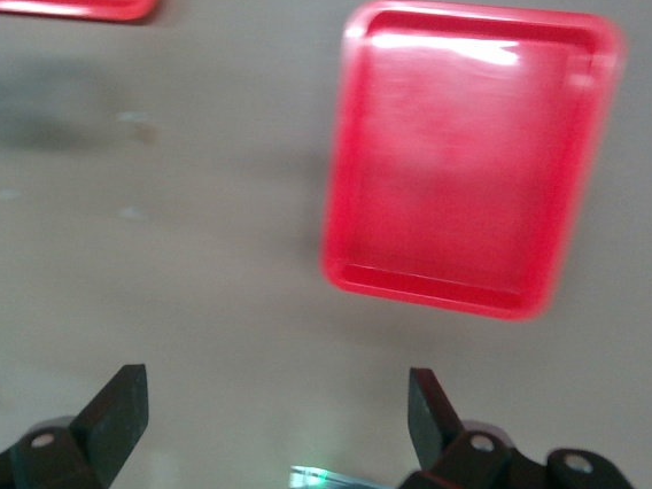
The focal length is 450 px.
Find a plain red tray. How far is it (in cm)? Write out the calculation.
Position in the image: (473, 107)
Endpoints: (457, 309), (487, 7)
Span in the image = √((487 − 457)² + (309 − 7)²) = 303 px
Real span ≈ 32.8 cm
Depth = focal length × real span ÷ span in the image = 450 × 32.8 ÷ 303 = 48.7 cm
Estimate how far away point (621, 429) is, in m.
0.56
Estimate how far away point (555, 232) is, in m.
0.48
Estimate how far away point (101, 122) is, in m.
0.58
